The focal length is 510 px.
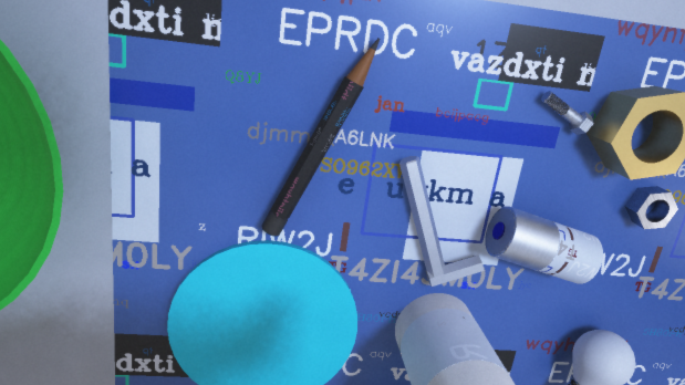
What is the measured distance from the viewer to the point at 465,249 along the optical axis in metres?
0.266

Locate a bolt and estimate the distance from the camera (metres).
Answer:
[568, 113], 0.238 metres

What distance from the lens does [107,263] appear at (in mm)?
247

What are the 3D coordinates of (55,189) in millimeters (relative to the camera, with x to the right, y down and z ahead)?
(-112, -1, 197)

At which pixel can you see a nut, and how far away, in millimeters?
(661, 139), 247 millimeters

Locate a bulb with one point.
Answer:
[601, 361]

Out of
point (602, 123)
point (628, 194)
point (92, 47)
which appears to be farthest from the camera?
point (628, 194)

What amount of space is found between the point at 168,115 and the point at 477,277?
0.176 meters

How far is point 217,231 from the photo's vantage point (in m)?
0.247

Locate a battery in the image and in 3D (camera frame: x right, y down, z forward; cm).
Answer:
(543, 246), at (9.5, 2.5, 24.0)

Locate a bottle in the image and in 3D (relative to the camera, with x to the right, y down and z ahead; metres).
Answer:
(447, 346), at (0.048, 0.070, 0.231)

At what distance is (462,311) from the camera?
0.260 meters

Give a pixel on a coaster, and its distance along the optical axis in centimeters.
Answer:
[262,319], 26.2 centimeters

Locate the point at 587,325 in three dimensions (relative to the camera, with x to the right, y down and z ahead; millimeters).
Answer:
(140, 76, 291)

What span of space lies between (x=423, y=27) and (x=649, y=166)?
124 mm

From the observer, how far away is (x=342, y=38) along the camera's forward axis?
0.732ft

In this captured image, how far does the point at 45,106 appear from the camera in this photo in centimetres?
21.9

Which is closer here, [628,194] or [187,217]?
[187,217]

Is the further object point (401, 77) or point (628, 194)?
point (628, 194)

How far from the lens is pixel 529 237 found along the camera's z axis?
9.39 inches

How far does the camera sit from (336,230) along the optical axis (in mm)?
254

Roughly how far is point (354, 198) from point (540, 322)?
13.2 cm

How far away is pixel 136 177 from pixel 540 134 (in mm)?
194
